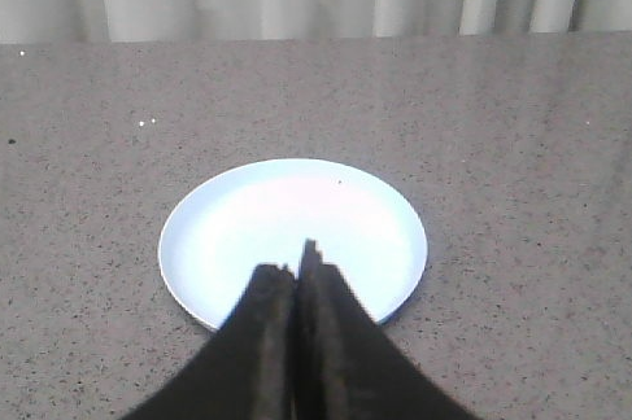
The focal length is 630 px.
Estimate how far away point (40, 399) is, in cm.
36.3
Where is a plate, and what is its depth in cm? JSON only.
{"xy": [253, 215], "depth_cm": 48.5}
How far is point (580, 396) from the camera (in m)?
0.36
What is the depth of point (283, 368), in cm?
8.3
